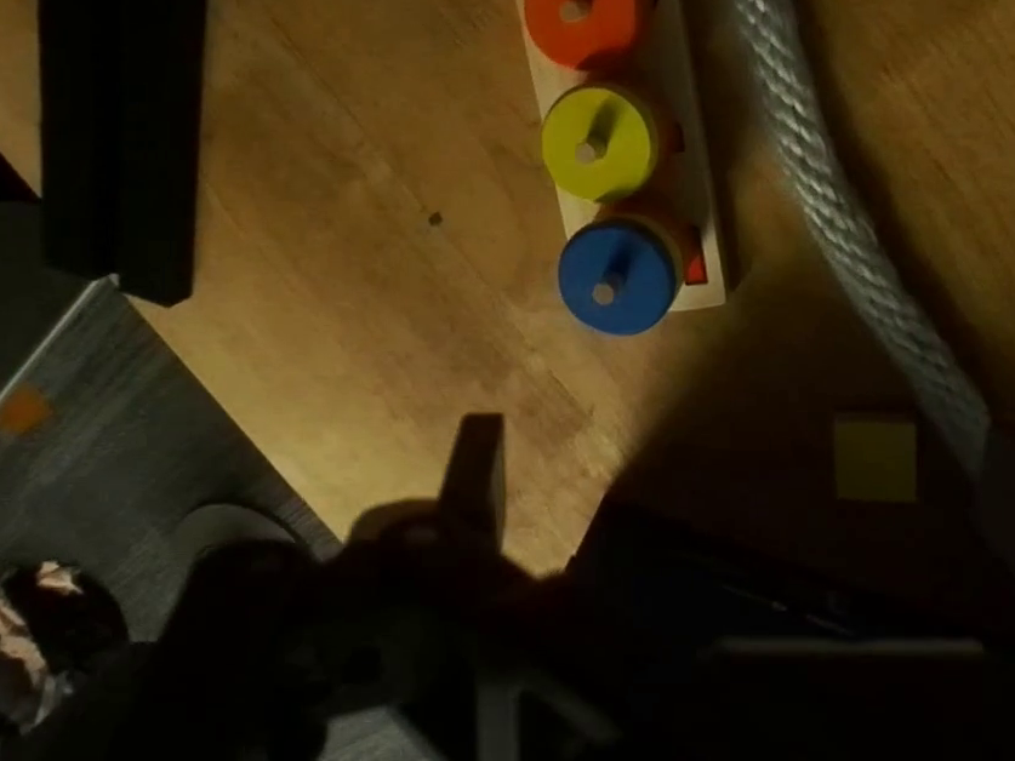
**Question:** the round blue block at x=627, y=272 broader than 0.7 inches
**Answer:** yes

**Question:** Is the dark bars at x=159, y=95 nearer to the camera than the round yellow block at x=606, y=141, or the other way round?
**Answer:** The round yellow block, I think.

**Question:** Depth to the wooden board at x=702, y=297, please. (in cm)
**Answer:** Approximately 31.2 centimeters.

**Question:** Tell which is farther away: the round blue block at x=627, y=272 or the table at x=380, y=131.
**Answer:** The table is farther.

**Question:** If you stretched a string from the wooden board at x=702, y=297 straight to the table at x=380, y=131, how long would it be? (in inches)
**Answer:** The distance is about 5.4 inches.

